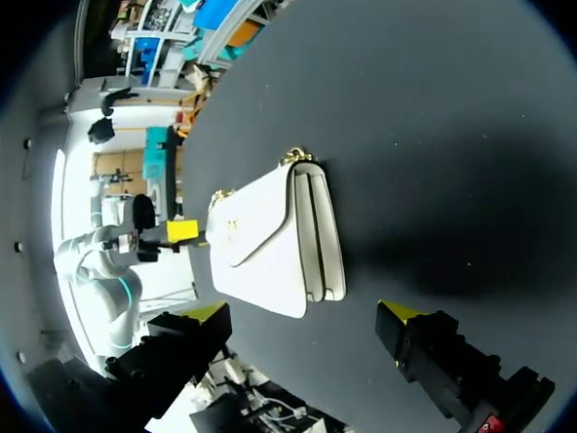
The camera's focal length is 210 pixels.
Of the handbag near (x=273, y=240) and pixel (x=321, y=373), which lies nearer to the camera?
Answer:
The handbag near (x=273, y=240).
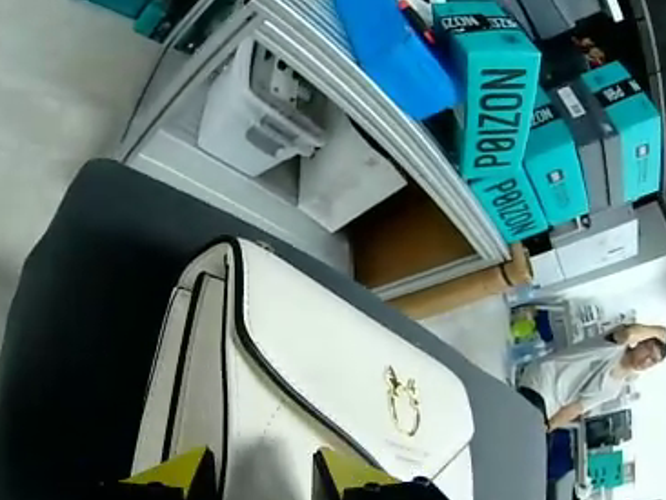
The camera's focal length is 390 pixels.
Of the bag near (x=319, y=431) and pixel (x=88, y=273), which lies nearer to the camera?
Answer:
The bag near (x=319, y=431).
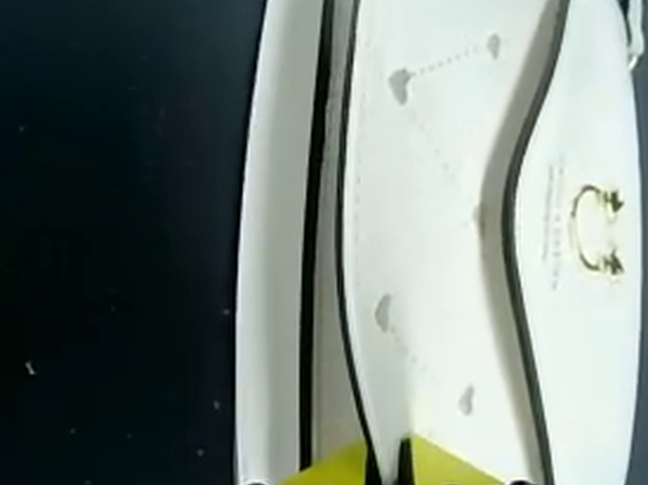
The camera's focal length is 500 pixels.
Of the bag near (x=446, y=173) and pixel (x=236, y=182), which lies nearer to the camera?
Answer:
The bag near (x=446, y=173).
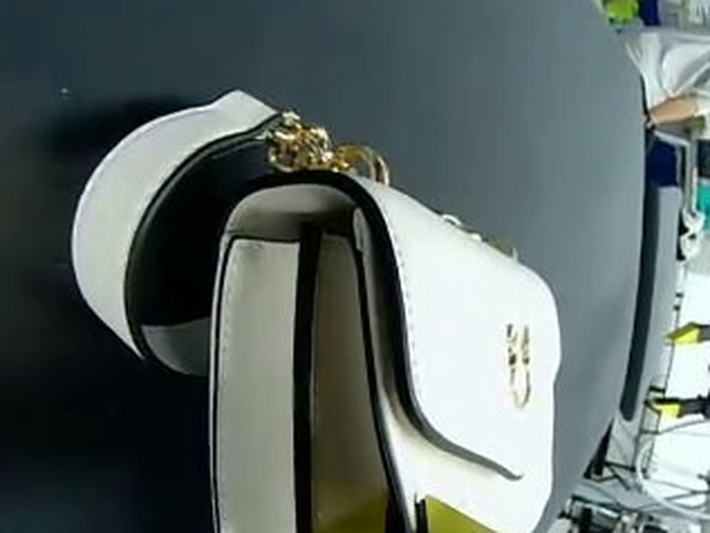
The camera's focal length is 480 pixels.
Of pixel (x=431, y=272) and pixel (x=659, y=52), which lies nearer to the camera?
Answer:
Pixel (x=431, y=272).
